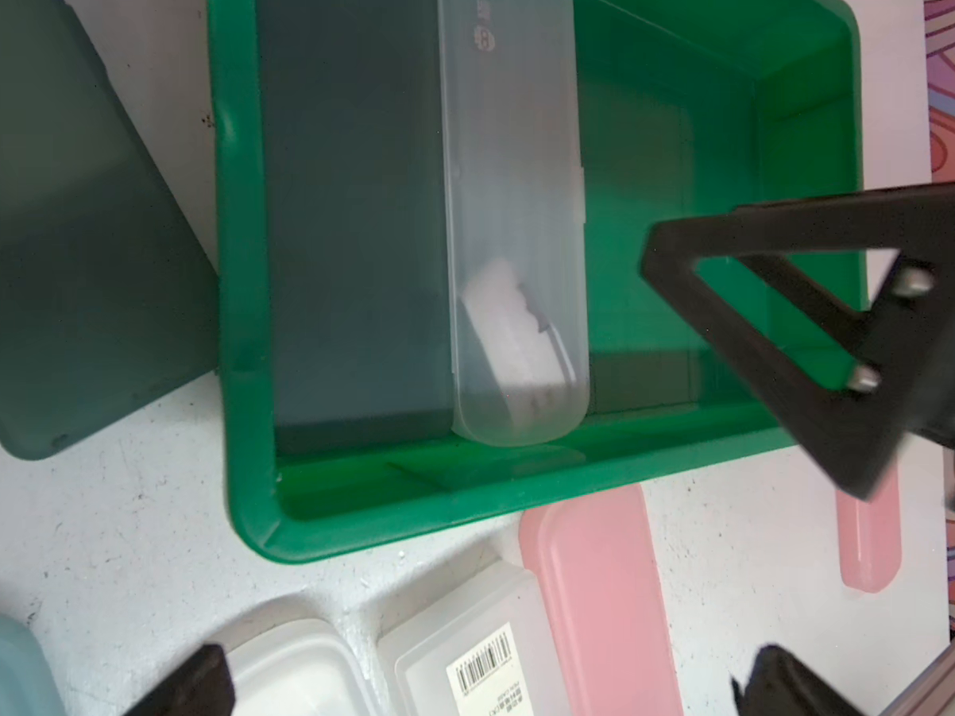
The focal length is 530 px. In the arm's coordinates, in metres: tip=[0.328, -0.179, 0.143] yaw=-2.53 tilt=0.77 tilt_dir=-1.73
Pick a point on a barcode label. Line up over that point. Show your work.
Barcode label: pixel (492, 655)
Where the gripper would land: (296, 533)
Error right in the image ≈ 0.075 m
Error up in the image ≈ -0.052 m
Image right, in the arm's axes = (cos(yaw), sin(yaw)) = (cos(-2.53), sin(-2.53)) = (-0.819, -0.574)
Image up, in the arm's axes = (-sin(yaw), cos(yaw)) = (0.574, -0.819)
Move = error right × image right + error up × image up = 0.075 × (-0.819, -0.574) + (-0.052) × (0.574, -0.819) = (-0.091, 0.000) m
Goal = tip + move = (0.328, -0.179) + (-0.091, 0.000) = (0.237, -0.179) m
Length of the move = √((-0.091)² + 0.000²) = 0.091 m
Lined up before the move (within 0.02 m)? 0.091 ≥ 0.02, so no
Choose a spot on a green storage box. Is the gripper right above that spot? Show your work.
Green storage box: pixel (719, 46)
Where the gripper would land: (296, 533)
Error right in the image ≈ 0.253 m
Error up in the image ≈ 0.256 m
Image right, in the arm's axes = (cos(yaw), sin(yaw)) = (cos(-2.53), sin(-2.53)) = (-0.819, -0.574)
Image up, in the arm's axes = (-sin(yaw), cos(yaw)) = (0.574, -0.819)
Move = error right × image right + error up × image up = 0.253 × (-0.819, -0.574) + 0.256 × (0.574, -0.819) = (-0.060, -0.355) m
Goal = tip + move = (0.328, -0.179) + (-0.060, -0.355) = (0.268, -0.534) m
Length of the move = √((-0.060)² + (-0.355)²) = 0.360 m
Lined up (within 0.02 m)? 0.360 ≥ 0.02, so no
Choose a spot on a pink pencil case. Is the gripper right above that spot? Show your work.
Pink pencil case: pixel (587, 543)
Where the gripper would land: (296, 533)
Error right in the image ≈ 0.140 m
Error up in the image ≈ -0.020 m
Image right, in the arm's axes = (cos(yaw), sin(yaw)) = (cos(-2.53), sin(-2.53)) = (-0.819, -0.574)
Image up, in the arm's axes = (-sin(yaw), cos(yaw)) = (0.574, -0.819)
Move = error right × image right + error up × image up = 0.140 × (-0.819, -0.574) + (-0.020) × (0.574, -0.819) = (-0.126, -0.064) m
Goal = tip + move = (0.328, -0.179) + (-0.126, -0.064) = (0.202, -0.243) m
Length of the move = √((-0.126)² + (-0.064)²) = 0.141 m
Lined up (within 0.02 m)? 0.141 ≥ 0.02, so no
